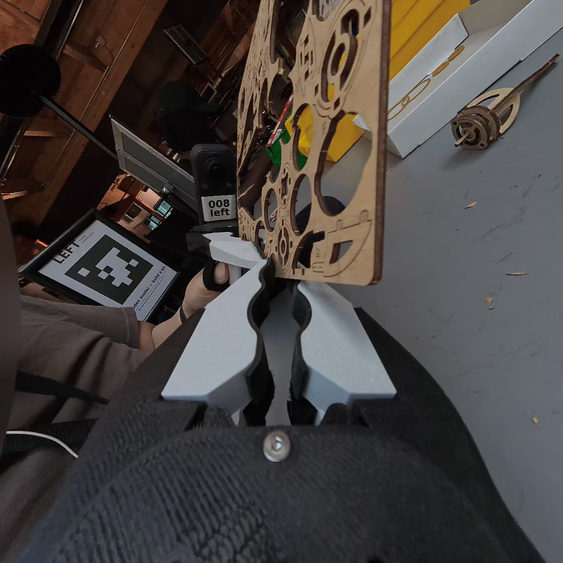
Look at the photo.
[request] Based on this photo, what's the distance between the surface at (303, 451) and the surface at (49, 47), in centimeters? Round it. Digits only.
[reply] 448
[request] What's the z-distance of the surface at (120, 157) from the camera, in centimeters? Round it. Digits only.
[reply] 67
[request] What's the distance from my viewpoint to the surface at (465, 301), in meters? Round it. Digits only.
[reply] 0.12
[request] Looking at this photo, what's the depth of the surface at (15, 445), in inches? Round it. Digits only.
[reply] 7
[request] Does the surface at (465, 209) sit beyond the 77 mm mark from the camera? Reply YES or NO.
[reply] YES.
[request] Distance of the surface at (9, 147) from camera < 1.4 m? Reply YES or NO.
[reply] NO.
